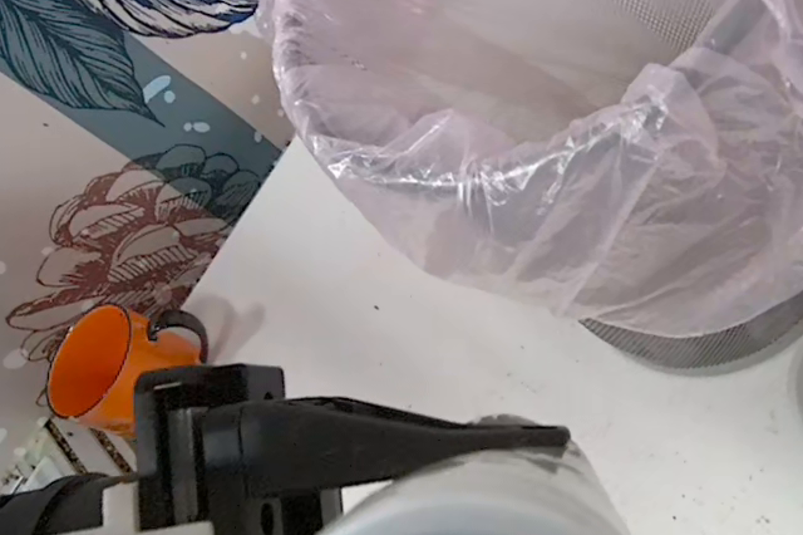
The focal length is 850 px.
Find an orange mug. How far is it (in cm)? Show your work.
Location: (114, 347)
Opposite edges: (68, 418), (168, 310)
Size in pixels = √((168 - 68)² + (418 - 310)²) = 147 px
Actual size ≈ 10.6 cm
Distance = focal length · actual size / size in pixels = 850 · 10.6 / 147 = 61.3 cm
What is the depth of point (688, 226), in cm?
32.2
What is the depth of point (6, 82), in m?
0.666
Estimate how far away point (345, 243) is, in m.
0.698
